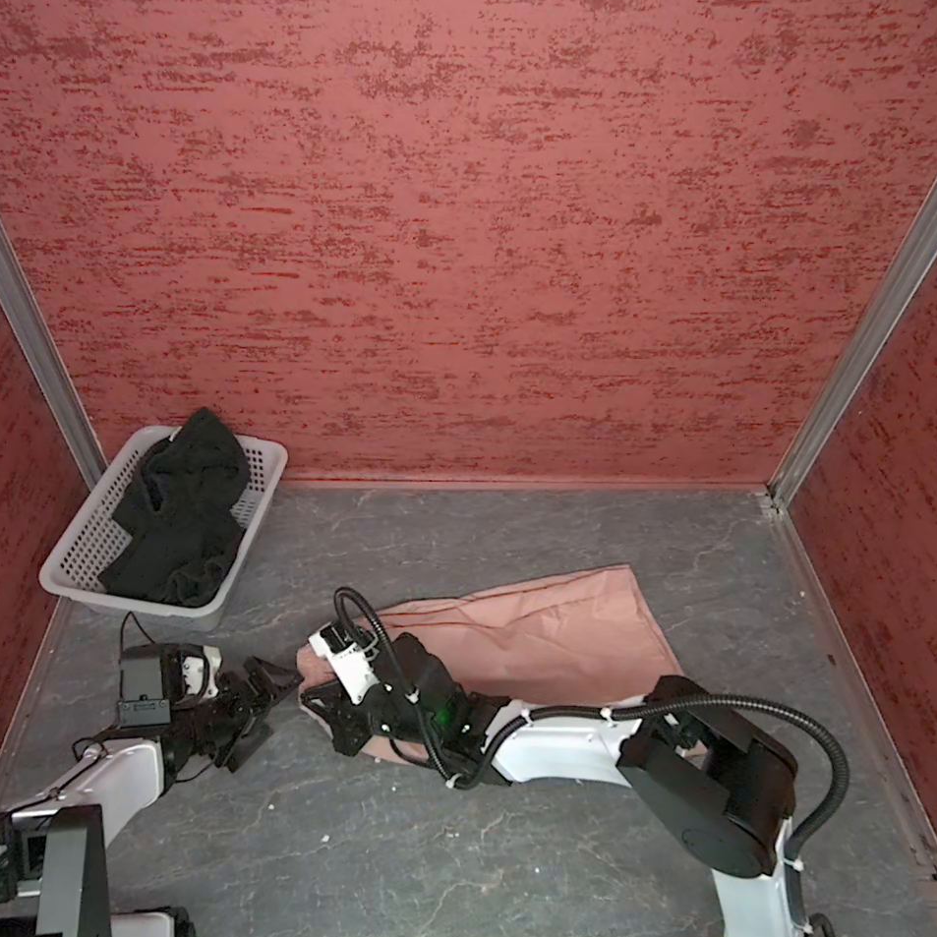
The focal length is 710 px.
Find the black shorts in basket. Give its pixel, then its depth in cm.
(193, 480), 110.8 cm
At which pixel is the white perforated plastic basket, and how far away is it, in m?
(263, 459), 1.163 m
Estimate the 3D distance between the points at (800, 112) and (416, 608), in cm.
76.3
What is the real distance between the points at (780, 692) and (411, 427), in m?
0.68
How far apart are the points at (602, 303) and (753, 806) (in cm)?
71.8
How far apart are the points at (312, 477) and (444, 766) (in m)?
0.69
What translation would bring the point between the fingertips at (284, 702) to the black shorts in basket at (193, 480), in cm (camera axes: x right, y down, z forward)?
-17.8, -30.5, 19.8
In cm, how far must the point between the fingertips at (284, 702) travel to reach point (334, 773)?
11.1
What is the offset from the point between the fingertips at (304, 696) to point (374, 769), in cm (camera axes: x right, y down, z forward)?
8.3, 10.3, 4.6
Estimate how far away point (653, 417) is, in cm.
115.7
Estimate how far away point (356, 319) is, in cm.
101.0
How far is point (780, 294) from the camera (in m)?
0.99
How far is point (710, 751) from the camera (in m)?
0.55
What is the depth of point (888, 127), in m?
0.83
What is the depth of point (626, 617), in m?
1.05
